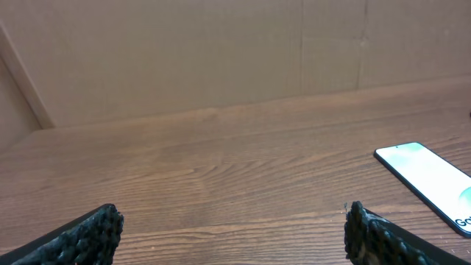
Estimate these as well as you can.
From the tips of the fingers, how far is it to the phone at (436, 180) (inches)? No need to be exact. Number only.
13
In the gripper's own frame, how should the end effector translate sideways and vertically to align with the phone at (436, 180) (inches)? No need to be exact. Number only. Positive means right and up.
10, -5
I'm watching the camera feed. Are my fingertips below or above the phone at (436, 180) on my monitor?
below
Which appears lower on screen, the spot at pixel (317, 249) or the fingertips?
the spot at pixel (317, 249)
